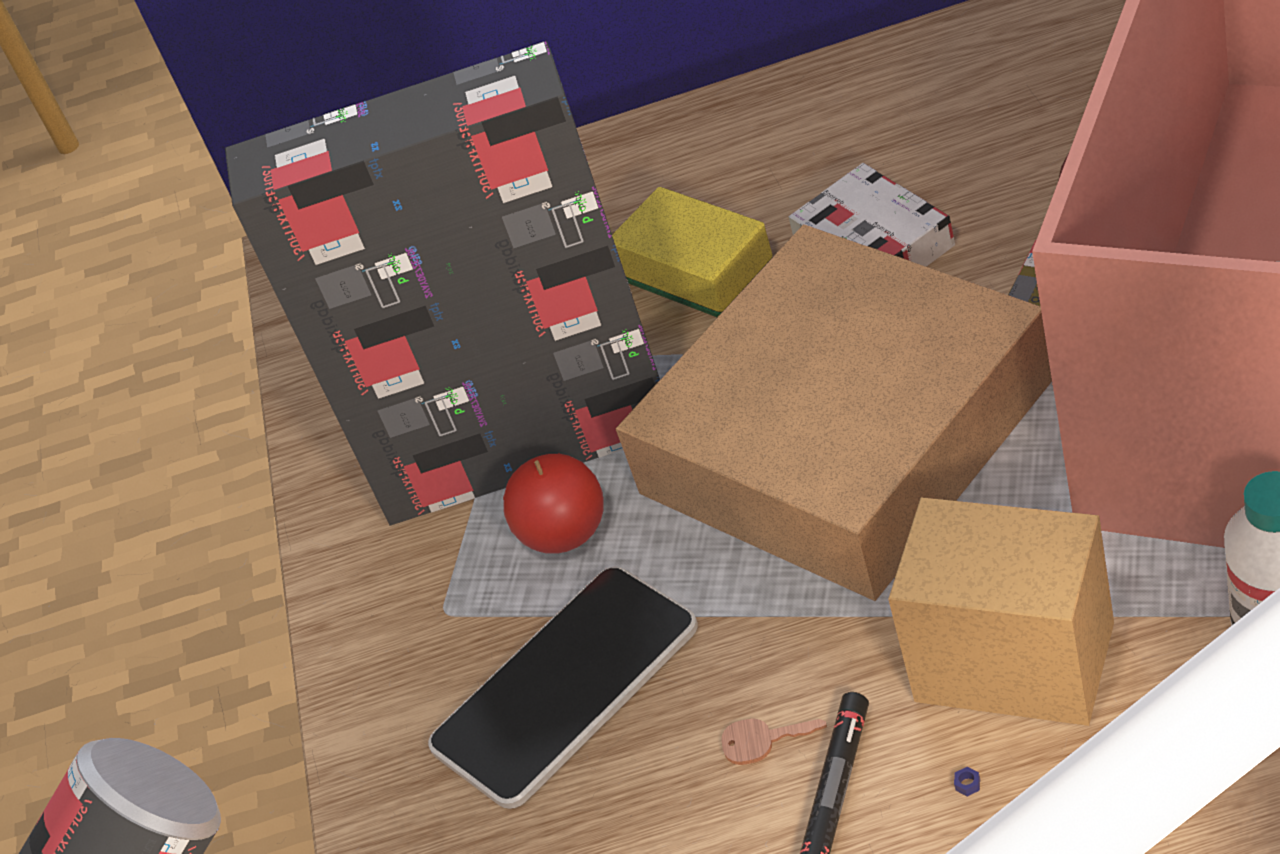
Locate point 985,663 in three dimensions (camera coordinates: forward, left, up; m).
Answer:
(1.191, -0.183, -0.125)

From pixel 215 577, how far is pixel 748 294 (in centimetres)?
104.2

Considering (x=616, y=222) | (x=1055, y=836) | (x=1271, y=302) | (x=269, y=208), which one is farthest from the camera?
(x=616, y=222)

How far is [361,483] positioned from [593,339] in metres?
0.207

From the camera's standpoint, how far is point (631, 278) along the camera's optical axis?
1.526 metres

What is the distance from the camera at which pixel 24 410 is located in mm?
2536

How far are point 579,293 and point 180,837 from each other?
506 mm

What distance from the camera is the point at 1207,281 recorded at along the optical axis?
111.3cm

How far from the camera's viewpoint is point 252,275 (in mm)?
1634

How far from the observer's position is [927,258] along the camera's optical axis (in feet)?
4.821

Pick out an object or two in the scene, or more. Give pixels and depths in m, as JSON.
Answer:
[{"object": "box", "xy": [1004, 609], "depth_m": 1.152}]

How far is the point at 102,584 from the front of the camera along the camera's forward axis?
231.8cm

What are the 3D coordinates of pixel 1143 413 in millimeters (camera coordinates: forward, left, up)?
(1203, -269, 7)

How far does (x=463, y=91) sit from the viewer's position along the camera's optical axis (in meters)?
1.252

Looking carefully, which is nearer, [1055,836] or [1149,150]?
[1055,836]

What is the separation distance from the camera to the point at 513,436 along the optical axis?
1396mm

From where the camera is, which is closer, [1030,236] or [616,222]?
[1030,236]

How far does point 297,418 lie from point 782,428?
37.3cm
